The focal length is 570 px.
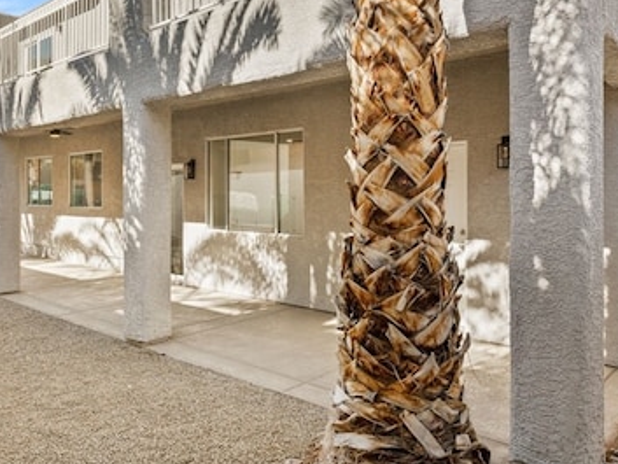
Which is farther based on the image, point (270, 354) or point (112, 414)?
point (270, 354)

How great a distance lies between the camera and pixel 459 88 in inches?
311

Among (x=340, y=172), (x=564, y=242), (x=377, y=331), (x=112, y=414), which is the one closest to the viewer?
(x=377, y=331)

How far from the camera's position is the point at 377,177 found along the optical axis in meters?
3.36

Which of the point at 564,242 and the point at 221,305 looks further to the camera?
the point at 221,305

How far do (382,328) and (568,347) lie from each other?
1669mm

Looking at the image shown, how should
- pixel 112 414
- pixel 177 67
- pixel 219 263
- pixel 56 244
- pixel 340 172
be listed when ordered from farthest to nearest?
pixel 56 244 → pixel 219 263 → pixel 340 172 → pixel 177 67 → pixel 112 414

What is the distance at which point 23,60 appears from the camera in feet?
36.3

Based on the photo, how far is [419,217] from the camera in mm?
3340

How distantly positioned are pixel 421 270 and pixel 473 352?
4778 millimetres

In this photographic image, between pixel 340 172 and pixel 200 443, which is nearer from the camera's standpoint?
pixel 200 443

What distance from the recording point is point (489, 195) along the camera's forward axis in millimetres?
7786

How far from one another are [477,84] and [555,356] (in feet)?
15.2

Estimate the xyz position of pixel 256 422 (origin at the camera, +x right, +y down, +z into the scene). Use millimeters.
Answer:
(-490, 1761, 5295)

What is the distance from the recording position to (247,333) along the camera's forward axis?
28.1 ft

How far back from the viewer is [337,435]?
3.47m

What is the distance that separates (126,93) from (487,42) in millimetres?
5351

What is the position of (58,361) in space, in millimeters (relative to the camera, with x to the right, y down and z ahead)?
(-3211, 1656, 7253)

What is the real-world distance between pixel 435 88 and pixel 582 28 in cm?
141

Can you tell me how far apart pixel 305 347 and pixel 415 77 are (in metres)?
5.12

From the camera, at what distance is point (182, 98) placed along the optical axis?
7671 mm

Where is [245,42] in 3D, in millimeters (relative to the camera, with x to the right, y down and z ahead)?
(-728, -2175, 6491)

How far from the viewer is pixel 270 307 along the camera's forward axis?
33.9 feet
